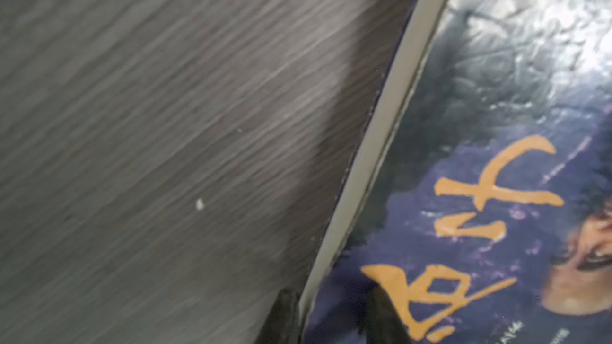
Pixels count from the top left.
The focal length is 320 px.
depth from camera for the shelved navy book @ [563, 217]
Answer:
0.085 m
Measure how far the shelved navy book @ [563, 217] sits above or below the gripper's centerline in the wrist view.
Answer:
0.030 m up
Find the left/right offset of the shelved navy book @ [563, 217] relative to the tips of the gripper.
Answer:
0.063 m to the right
